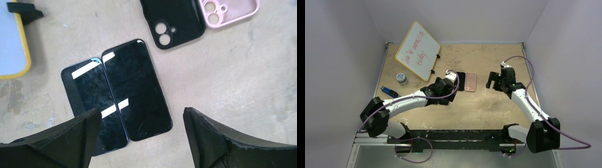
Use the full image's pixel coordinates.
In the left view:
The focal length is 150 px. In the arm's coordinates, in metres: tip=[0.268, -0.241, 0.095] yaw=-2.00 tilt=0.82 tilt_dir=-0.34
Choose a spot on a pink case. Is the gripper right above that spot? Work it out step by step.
Pink case: at (229, 10)
Spot straight below the gripper: (150, 101)
Error right in the image ~ 0.115 m
Error up in the image ~ 0.134 m
Image right, in the arm's axes = (cos(yaw), sin(yaw)) = (cos(-2.00), sin(-2.00)) = (-0.416, -0.909)
Image up, in the arm's axes = (-sin(yaw), cos(yaw)) = (0.909, -0.416)
Move = error right * image right + error up * image up = 0.115 * (-0.416, -0.909) + 0.134 * (0.909, -0.416) = (0.074, -0.160) m
New position = tip + move = (0.268, -0.241) + (0.074, -0.160) = (0.342, -0.401) m
Length of the move = sqrt(0.074**2 + (-0.160)**2) = 0.176 m
Lined up (within 0.02 m)? 0.176 >= 0.02, so no
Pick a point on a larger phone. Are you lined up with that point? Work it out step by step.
Larger phone: at (136, 88)
Spot straight below the gripper: (150, 101)
Error right in the image ~ -0.021 m
Error up in the image ~ 0.020 m
Image right, in the arm's axes = (cos(yaw), sin(yaw)) = (cos(-2.00), sin(-2.00)) = (-0.416, -0.909)
Image up, in the arm's axes = (-sin(yaw), cos(yaw)) = (0.909, -0.416)
Move = error right * image right + error up * image up = -0.021 * (-0.416, -0.909) + 0.020 * (0.909, -0.416) = (0.027, 0.011) m
New position = tip + move = (0.268, -0.241) + (0.027, 0.011) = (0.295, -0.230) m
Length of the move = sqrt(0.027**2 + 0.011**2) = 0.029 m
Lined up (within 0.02 m)? 0.029 >= 0.02, so no
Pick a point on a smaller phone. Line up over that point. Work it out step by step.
Smaller phone: at (91, 101)
Spot straight below the gripper: (150, 101)
Error right in the image ~ -0.092 m
Error up in the image ~ -0.001 m
Image right, in the arm's axes = (cos(yaw), sin(yaw)) = (cos(-2.00), sin(-2.00)) = (-0.416, -0.909)
Image up, in the arm's axes = (-sin(yaw), cos(yaw)) = (0.909, -0.416)
Move = error right * image right + error up * image up = -0.092 * (-0.416, -0.909) + (-0.001) * (0.909, -0.416) = (0.037, 0.084) m
New position = tip + move = (0.268, -0.241) + (0.037, 0.084) = (0.305, -0.157) m
Length of the move = sqrt(0.037**2 + 0.084**2) = 0.092 m
Already lined up (within 0.02 m)? 0.092 >= 0.02, so no
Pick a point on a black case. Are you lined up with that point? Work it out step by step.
Black case: at (177, 21)
Spot straight below the gripper: (150, 101)
Error right in the image ~ 0.038 m
Error up in the image ~ 0.119 m
Image right, in the arm's axes = (cos(yaw), sin(yaw)) = (cos(-2.00), sin(-2.00)) = (-0.416, -0.909)
Image up, in the arm's axes = (-sin(yaw), cos(yaw)) = (0.909, -0.416)
Move = error right * image right + error up * image up = 0.038 * (-0.416, -0.909) + 0.119 * (0.909, -0.416) = (0.092, -0.084) m
New position = tip + move = (0.268, -0.241) + (0.092, -0.084) = (0.360, -0.325) m
Length of the move = sqrt(0.092**2 + (-0.084)**2) = 0.125 m
Lined up (within 0.02 m)? 0.125 >= 0.02, so no
